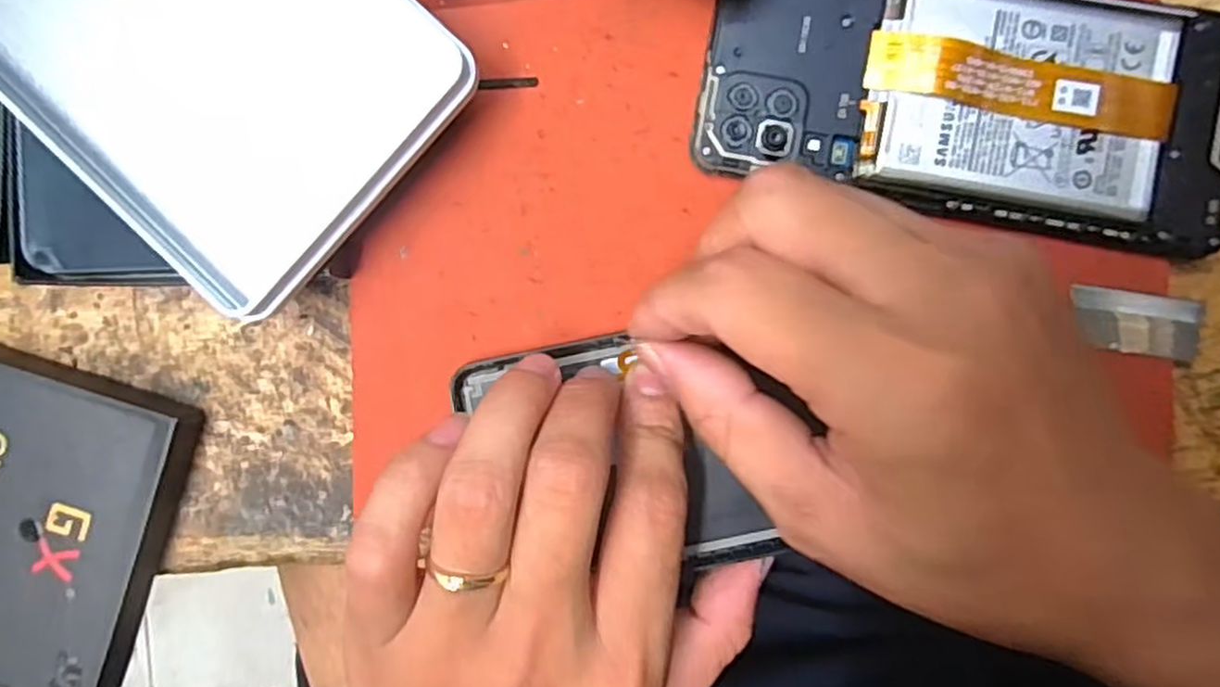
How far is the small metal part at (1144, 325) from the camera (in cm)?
22.2
